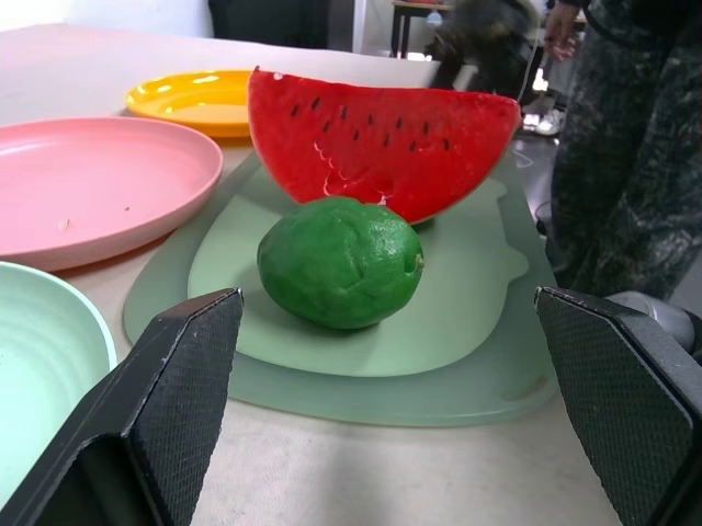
Q: Is the green fruit located at x=341, y=263 less than 330mm from the camera? Answer in JSON.
A: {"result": true}
Q: Estimate the camera's range to pixel x=495, y=156. Report lengths in mm. Answer in JSON.
A: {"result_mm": 230}
Q: What depth would a depth sensor at the camera report for the person located at x=620, y=143 (mm)? Answer in JSON.
A: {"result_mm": 857}
